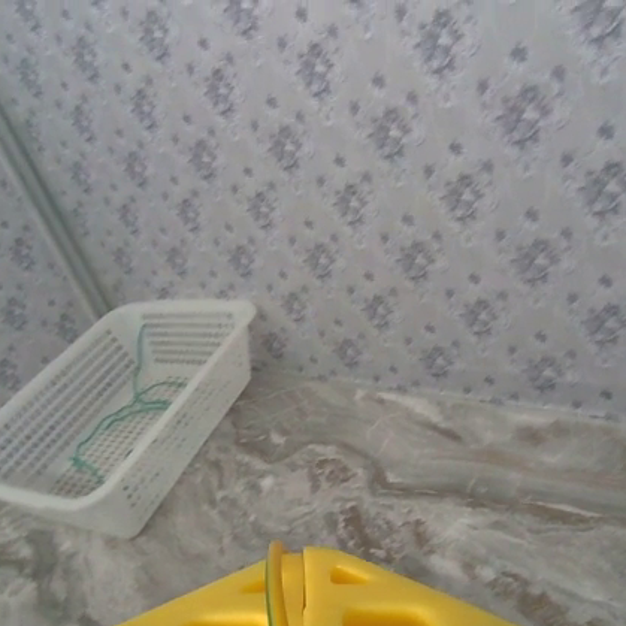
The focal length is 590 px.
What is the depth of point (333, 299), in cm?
68.2
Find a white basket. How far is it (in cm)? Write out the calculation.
Position in the image: (17, 462)
Edge pixels: (28, 509), (248, 301)
Apparent size = sqrt((248 - 28)**2 + (509 - 301)**2) = 303 px
Real size ~ 35.4 cm
Distance from the camera = focal length * real size / apparent size = 590 * 35.4 / 303 = 68.9 cm
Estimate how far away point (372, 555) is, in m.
0.52
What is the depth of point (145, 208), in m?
0.76
